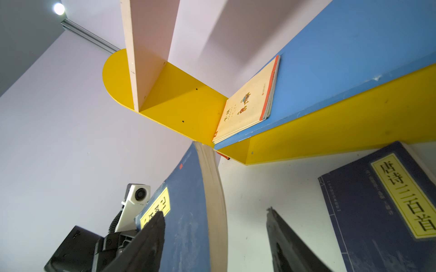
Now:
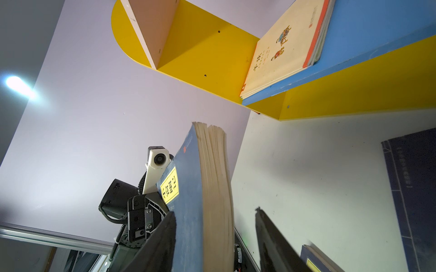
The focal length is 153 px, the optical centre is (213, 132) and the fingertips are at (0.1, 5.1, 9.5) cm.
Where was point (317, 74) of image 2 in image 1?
[269, 125]
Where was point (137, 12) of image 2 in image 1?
[137, 67]
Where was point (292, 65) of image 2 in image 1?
[252, 118]
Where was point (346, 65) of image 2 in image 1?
[286, 120]
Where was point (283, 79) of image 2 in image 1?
[246, 128]
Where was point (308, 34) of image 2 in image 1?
[261, 99]
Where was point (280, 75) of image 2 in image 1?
[244, 125]
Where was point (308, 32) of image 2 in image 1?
[261, 98]
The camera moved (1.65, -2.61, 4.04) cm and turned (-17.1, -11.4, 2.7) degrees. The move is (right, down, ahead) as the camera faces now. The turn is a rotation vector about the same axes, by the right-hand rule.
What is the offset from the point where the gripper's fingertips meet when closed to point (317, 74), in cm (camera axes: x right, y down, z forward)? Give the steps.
Same point in image 1: (269, 125)
Lens distortion: small
Without the rotation = (269, 125) rotated by (17.1, 11.4, -2.7) degrees = (311, 70)
Shift in x = 311 − 317 = -6 px, too small to triangulate
Estimated depth ≈ 20.3 cm
Right of the camera ≈ 13.8 cm
Down from the camera ≈ -7.2 cm
From the fingertips = (right, down, depth) − fingertips = (13.8, -7.2, 20.3) − (0.1, 5.1, 9.5) = (13.7, -12.3, 10.8) cm
If I closed now, would that point be between the fingertips? no
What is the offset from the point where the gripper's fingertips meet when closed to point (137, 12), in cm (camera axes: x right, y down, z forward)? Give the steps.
Same point in image 1: (137, 67)
Lens distortion: small
Without the rotation = (137, 67) rotated by (17.1, 11.4, -2.7) degrees = (158, 16)
Shift in x = 158 − 137 = 21 px
Pixels from centre = 158 − 213 = -55 px
Depth = (focal length × move right − pixels from centre × move ahead) / shift = (153 × 1.65 − (-55) × 4.04) / 21 = (252.45 − (-222.2)) / 21 = 474.65 / 21 = 22.6 cm
Right of the camera ≈ -11.3 cm
Down from the camera ≈ -16.6 cm
From the fingertips = (right, down, depth) − fingertips = (-11.3, -16.6, 22.6) − (0.1, 5.1, 9.5) = (-11.4, -21.7, 13.1) cm
If I closed now, would that point be between the fingertips? no
